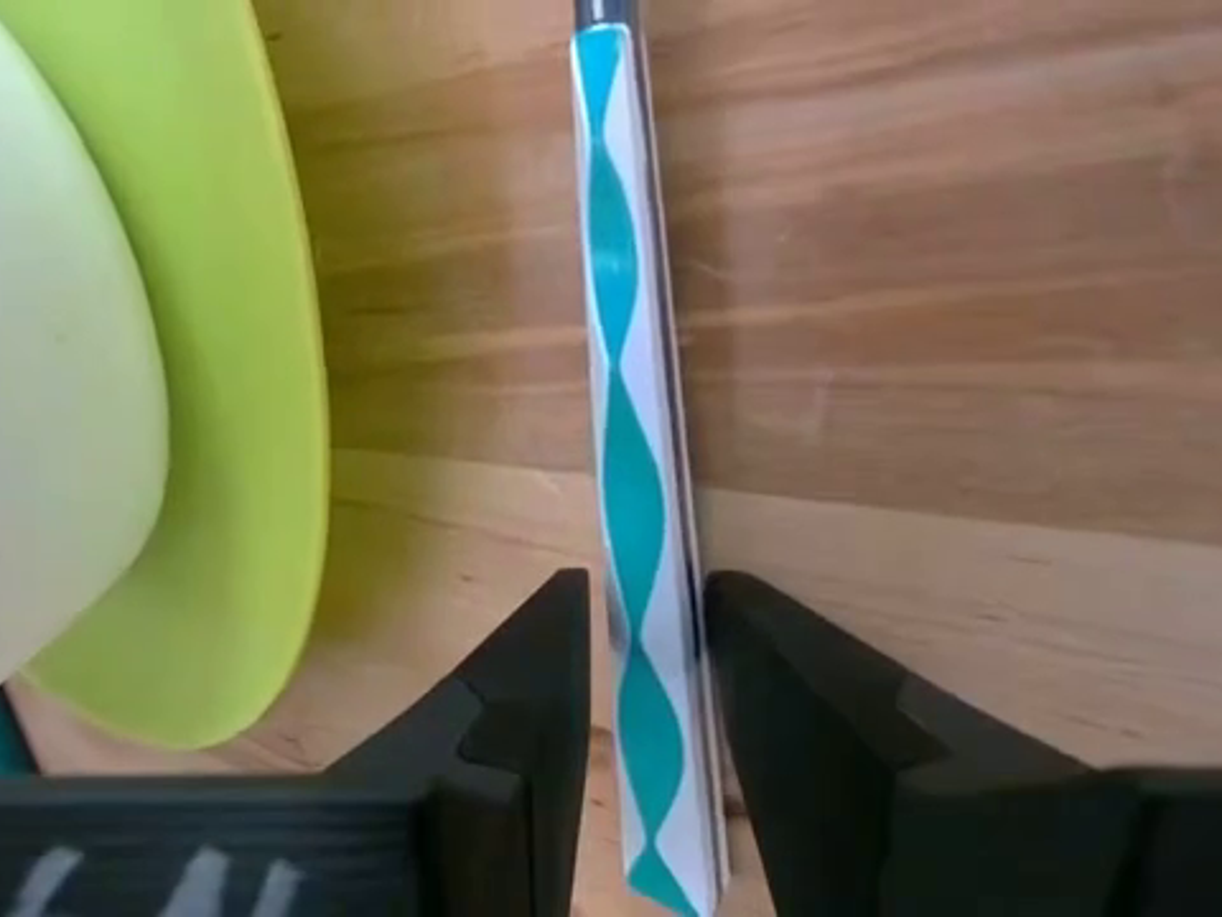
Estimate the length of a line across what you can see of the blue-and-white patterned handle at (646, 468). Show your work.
Physical size ≈ 1.0 cm
Edge pixels: (599, 472), (686, 466)
Size in the image = √((686 - 599)² + (472 - 466)²) = 87 px
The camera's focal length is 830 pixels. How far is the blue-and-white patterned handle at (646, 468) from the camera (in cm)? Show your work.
Distance = focal length × physical size / size in the image = 830 × 1.0 / 87 = 9.5 cm
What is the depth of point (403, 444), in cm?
13.2
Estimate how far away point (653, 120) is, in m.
0.09
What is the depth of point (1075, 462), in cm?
7.7
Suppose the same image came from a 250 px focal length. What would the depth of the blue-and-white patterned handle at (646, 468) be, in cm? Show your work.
Distance = focal length × physical size / size in the image = 250 × 1.0 / 87 = 2.9 cm
